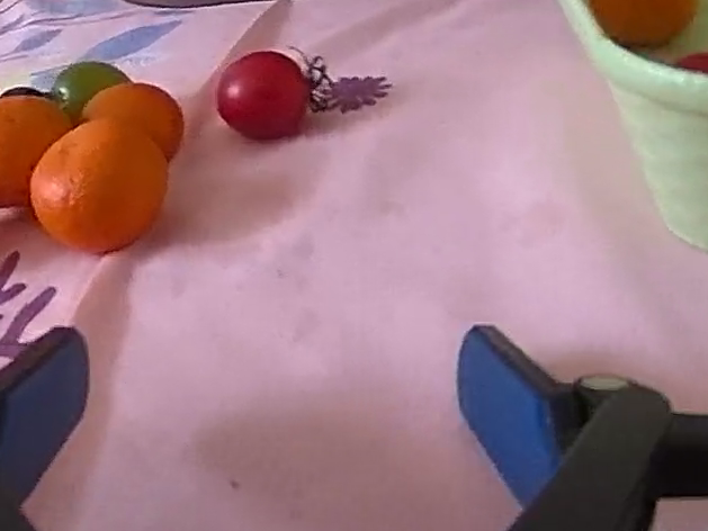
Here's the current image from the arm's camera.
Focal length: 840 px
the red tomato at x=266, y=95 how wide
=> 2.9 cm
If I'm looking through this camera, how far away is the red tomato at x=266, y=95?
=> 25.5 cm
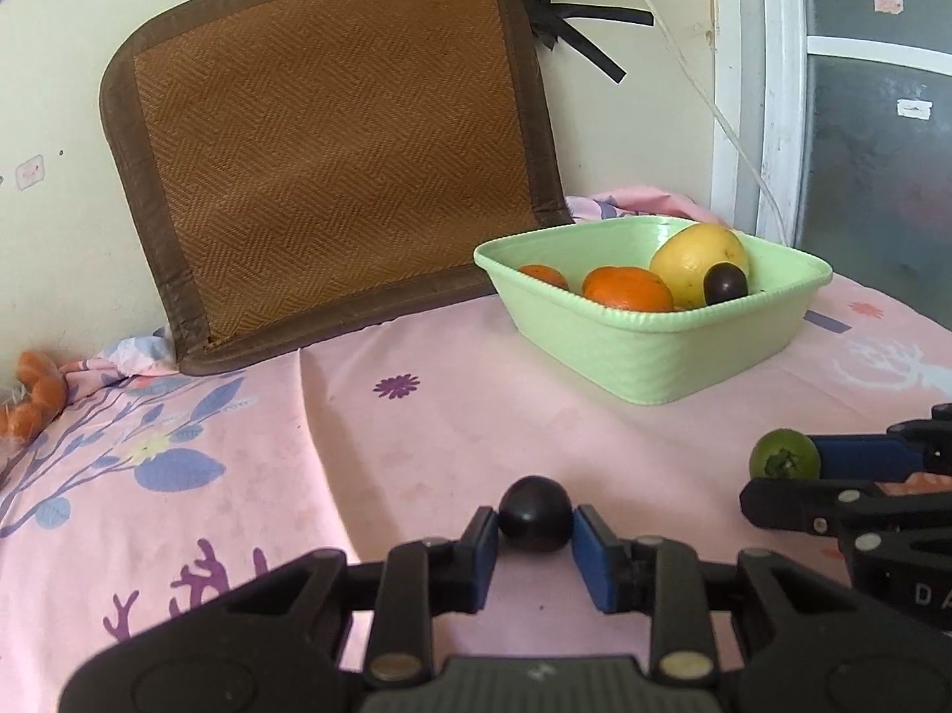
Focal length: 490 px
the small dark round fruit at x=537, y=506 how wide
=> 2.3 cm
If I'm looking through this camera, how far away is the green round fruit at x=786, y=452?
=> 16.0 cm
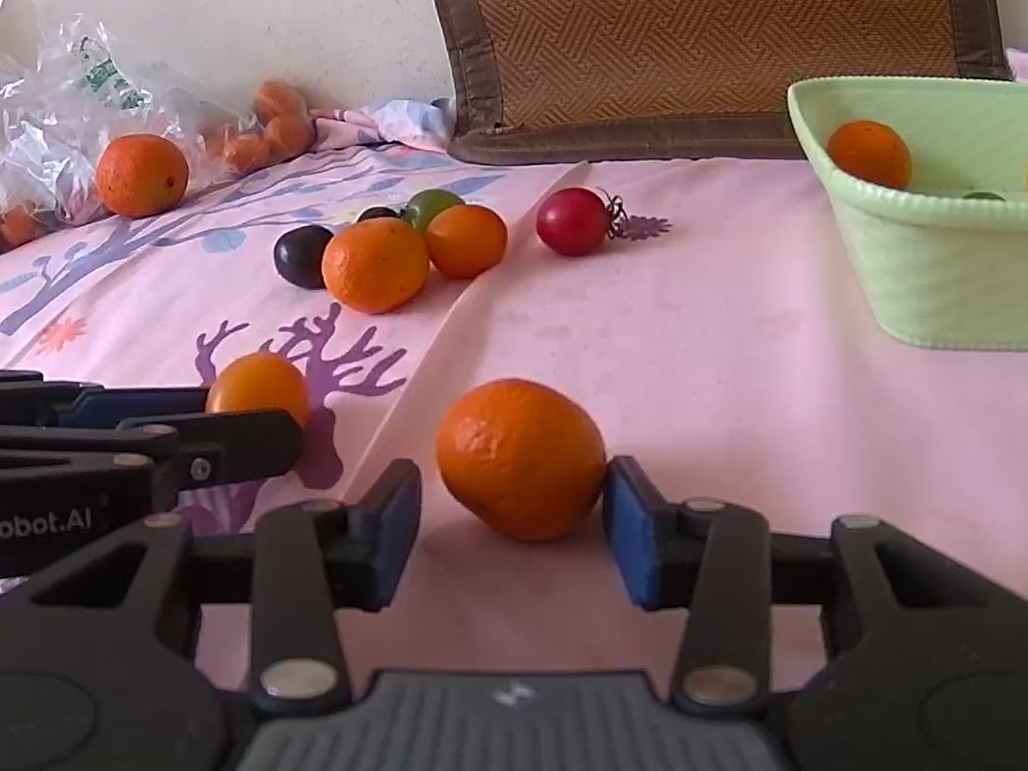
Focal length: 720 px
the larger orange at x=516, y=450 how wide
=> 3.4 cm
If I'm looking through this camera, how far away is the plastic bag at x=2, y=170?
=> 47.6 cm
